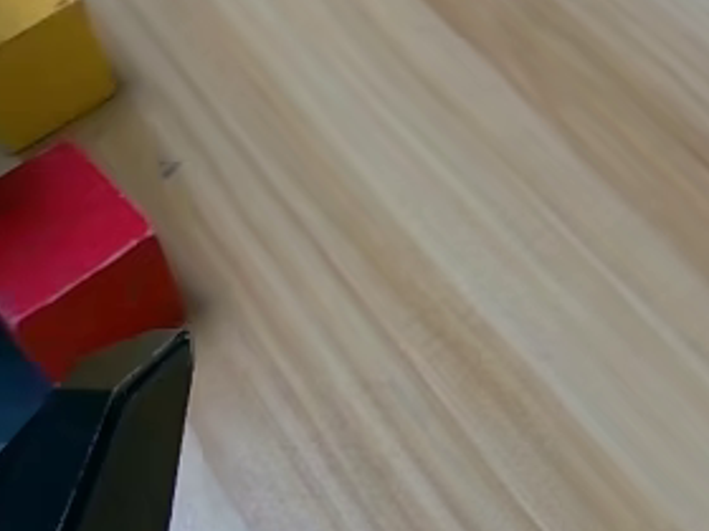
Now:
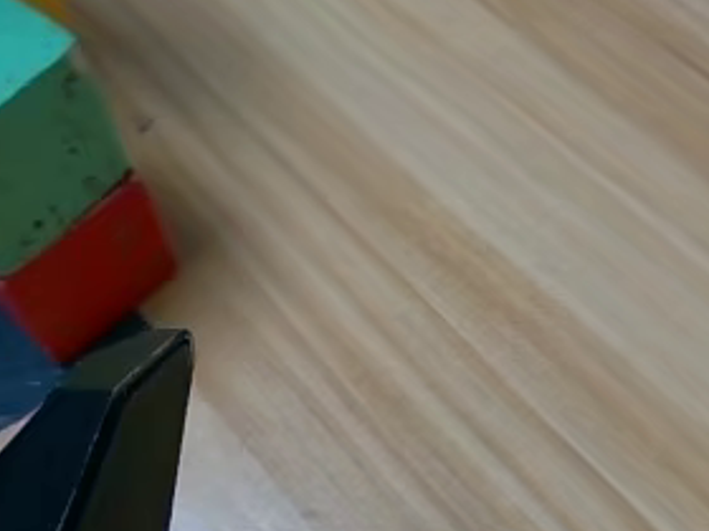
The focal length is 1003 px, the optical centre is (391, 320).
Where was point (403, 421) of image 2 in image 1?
[384, 490]
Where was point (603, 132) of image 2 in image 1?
[610, 222]
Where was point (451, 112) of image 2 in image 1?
[465, 187]
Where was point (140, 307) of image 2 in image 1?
hidden
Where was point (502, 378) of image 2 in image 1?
[484, 457]
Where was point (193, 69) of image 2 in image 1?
[221, 118]
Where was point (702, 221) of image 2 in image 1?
[696, 321]
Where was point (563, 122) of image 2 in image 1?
[572, 208]
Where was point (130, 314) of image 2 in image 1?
hidden
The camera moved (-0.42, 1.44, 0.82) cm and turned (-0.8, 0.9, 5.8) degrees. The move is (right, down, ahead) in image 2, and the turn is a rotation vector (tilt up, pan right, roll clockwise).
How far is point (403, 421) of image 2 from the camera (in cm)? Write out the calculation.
Match in image 1: (384, 490)
Lens distortion: small
With the camera's turn undone = (384, 490) rotated by (0.8, -0.9, -5.8) degrees = (385, 476)
Shift in y = 476 - 421 = 55 px
Pixels from centre = 476 - 320 = 156 px
Depth = (focal length × move down - pixels from centre × move ahead) / shift = (1003 × 1.44 - 156 × 0.82) / 55 = (1444.32 - 127.92) / 55 = 1316.4 / 55 = 23.9 cm
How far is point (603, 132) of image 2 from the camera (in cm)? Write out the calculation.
Match in image 1: (610, 222)
Lens distortion: small
With the camera's turn undone = (610, 222) rotated by (0.8, -0.9, -5.8) degrees = (582, 187)
Shift in y = 187 - 132 = 55 px
Pixels from centre = 187 - 320 = -133 px
Depth = (focal length × move down - pixels from centre × move ahead) / shift = (1003 × 1.44 - (-133) × 0.82) / 55 = (1444.32 - (-109.06)) / 55 = 1553.38 / 55 = 28.2 cm
